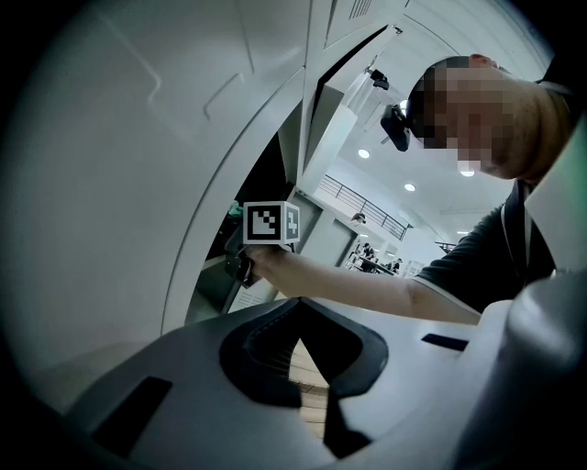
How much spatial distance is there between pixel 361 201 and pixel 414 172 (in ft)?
8.949

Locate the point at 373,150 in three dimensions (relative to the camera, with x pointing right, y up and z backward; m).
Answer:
(3.291, 3.513, -4.790)

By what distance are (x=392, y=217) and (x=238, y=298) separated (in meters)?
7.973

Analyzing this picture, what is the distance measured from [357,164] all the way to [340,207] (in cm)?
235.4

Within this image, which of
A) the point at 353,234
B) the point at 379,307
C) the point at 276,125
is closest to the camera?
the point at 276,125

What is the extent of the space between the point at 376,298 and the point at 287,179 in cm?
28.9

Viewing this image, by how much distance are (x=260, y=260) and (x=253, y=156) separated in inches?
7.00

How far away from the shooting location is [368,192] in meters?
6.252

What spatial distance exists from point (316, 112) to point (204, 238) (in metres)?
0.168

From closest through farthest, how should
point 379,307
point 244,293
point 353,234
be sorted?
1. point 379,307
2. point 244,293
3. point 353,234

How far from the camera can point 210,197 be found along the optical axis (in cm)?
6.5

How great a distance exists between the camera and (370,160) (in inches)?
213.50

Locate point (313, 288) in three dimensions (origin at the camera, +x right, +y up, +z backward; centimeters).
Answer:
(2.9, -8.7, -21.1)

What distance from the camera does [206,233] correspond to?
7.8cm

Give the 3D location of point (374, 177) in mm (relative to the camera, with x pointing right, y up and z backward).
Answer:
(4104, 2913, -6249)

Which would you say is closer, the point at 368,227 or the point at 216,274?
the point at 216,274

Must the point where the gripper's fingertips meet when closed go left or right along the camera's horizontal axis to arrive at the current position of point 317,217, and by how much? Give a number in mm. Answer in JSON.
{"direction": "right", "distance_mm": 54}

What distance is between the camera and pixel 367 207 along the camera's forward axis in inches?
249.39

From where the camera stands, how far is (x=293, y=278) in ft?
0.709

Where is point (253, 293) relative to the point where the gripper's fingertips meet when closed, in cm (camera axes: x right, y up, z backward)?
(-12.3, -11.3, -25.2)

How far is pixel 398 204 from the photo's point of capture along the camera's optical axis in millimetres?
6197

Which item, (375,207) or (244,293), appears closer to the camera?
(244,293)

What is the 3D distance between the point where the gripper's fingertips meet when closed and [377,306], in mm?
171

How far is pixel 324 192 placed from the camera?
634.2cm

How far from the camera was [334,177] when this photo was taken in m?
6.263

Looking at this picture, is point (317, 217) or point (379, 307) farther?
point (317, 217)

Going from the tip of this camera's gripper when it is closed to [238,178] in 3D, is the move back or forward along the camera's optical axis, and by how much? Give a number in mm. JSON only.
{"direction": "back", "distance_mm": 29}
